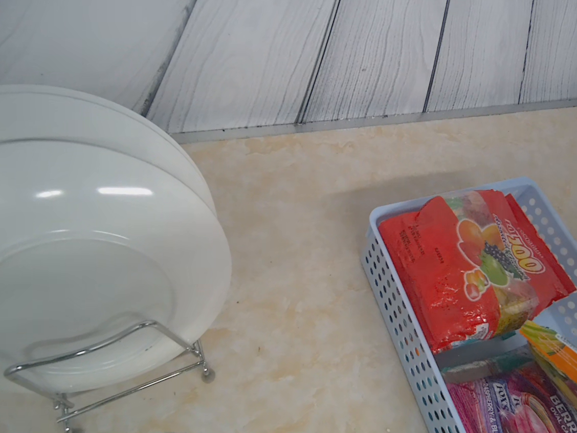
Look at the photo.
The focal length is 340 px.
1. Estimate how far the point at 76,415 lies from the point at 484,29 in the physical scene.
66.5 centimetres
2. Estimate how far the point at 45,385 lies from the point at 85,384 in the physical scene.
2.5 centimetres
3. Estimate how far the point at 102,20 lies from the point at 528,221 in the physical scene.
49.2 centimetres
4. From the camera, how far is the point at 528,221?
35.4 centimetres
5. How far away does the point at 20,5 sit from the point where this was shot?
37.6 centimetres
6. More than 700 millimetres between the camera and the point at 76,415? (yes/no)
no
